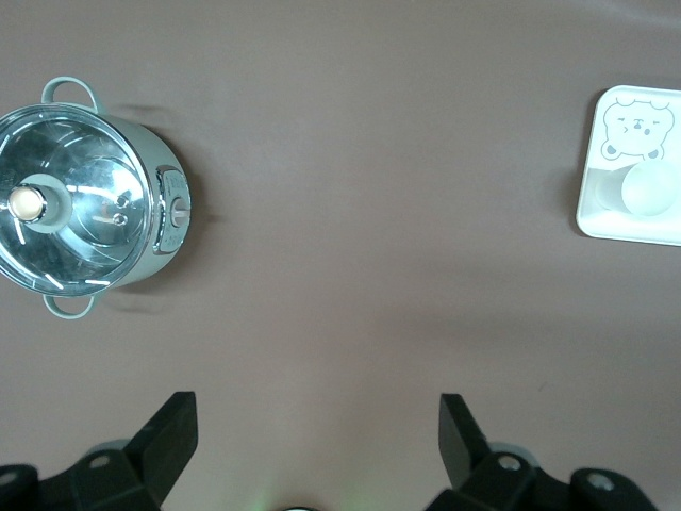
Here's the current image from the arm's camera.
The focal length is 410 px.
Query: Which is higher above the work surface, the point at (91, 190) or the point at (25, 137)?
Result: the point at (25, 137)
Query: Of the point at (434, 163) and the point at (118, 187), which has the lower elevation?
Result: the point at (434, 163)
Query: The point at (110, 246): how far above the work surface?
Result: 0.064 m
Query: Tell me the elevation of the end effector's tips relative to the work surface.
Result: 0.488 m
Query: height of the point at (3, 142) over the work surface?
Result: 0.144 m
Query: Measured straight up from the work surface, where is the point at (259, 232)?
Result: 0.000 m
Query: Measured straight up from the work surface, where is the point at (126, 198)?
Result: 0.066 m
